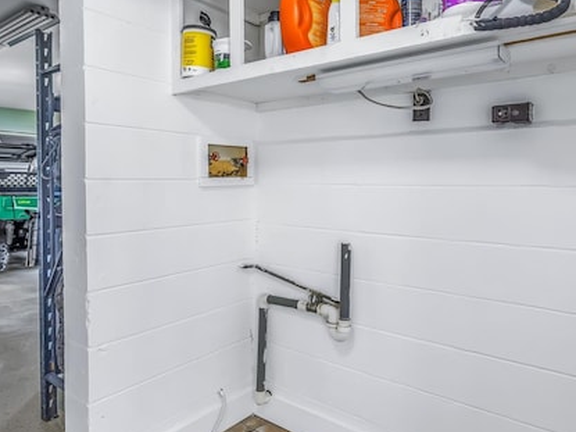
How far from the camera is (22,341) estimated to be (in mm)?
3688

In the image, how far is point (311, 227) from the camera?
208 centimetres

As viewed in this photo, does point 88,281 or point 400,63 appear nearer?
point 400,63

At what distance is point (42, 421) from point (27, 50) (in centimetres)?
384

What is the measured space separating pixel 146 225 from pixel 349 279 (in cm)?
91

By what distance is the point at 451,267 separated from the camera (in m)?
1.61

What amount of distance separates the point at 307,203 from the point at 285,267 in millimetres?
364

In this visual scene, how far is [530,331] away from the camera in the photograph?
4.66ft

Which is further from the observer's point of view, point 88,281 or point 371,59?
point 88,281

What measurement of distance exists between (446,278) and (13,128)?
9541 millimetres

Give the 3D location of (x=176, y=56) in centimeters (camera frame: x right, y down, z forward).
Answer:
(-48, -70, 191)

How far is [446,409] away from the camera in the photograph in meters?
1.64

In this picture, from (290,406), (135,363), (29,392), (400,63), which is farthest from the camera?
(29,392)

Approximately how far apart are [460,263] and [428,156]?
45 cm

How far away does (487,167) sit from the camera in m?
1.50

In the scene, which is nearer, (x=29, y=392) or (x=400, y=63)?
(x=400, y=63)

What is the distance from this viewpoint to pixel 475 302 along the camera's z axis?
1.55 meters

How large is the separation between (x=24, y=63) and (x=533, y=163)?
5.66 metres

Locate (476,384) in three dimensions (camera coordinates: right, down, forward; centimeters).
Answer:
(74, 65, 156)

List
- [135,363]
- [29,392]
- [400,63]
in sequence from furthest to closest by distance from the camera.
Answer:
[29,392] > [135,363] > [400,63]

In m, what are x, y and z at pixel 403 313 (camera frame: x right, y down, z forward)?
(0.50, 0.42, 1.76)

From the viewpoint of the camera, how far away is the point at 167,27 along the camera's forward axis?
1.92 metres

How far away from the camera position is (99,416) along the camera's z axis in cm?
176
